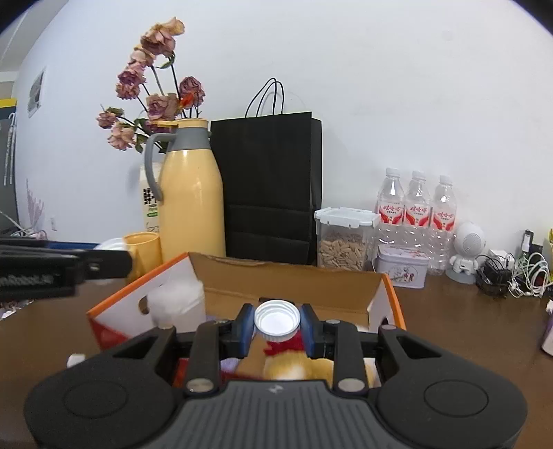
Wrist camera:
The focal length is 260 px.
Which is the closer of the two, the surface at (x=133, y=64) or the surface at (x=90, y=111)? the surface at (x=133, y=64)
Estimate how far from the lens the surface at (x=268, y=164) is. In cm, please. 51.7 centimeters
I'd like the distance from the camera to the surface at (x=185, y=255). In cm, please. 41.9 centimeters
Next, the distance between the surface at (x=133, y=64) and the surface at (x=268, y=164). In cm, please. 40.3 centimeters
